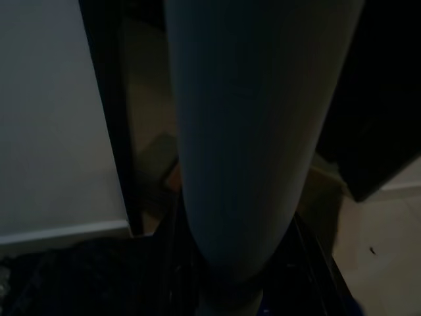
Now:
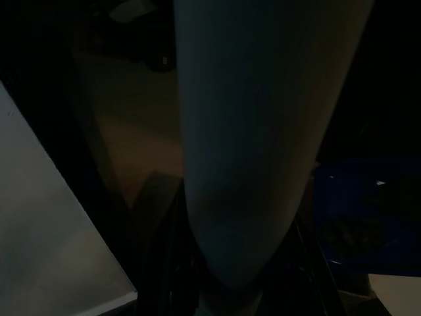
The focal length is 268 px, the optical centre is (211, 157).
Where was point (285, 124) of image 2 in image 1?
on the gripper
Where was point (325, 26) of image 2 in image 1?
on the gripper
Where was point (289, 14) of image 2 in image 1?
on the gripper
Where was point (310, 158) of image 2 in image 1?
on the gripper
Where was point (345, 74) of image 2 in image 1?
on the gripper
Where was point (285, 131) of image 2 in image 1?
on the gripper
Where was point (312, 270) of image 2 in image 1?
on the gripper
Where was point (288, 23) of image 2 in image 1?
on the gripper
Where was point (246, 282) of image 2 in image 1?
on the gripper
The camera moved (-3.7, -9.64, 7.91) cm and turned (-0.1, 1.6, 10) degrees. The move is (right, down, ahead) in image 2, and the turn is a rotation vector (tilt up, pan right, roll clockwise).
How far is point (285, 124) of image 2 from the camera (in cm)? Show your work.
Match in image 1: it moves with the camera, so can't triangulate
Depth by eye ~ 5.1 cm
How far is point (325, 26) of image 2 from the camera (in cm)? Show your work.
Match in image 1: it moves with the camera, so can't triangulate
Depth by eye ~ 4.2 cm
